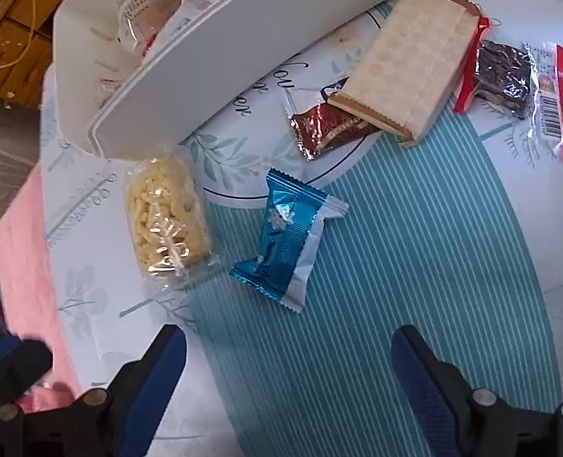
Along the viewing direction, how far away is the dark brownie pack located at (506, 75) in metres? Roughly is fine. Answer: 0.15
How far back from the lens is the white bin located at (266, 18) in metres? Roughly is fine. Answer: 0.17
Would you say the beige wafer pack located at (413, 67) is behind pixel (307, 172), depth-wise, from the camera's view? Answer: No.
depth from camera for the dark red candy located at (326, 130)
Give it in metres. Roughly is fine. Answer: 0.20
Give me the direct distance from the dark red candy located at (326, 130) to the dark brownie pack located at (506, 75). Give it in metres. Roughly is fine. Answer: 0.12
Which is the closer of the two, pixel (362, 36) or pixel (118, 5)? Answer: pixel (362, 36)
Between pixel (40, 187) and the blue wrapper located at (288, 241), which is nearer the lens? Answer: blue wrapper located at (288, 241)
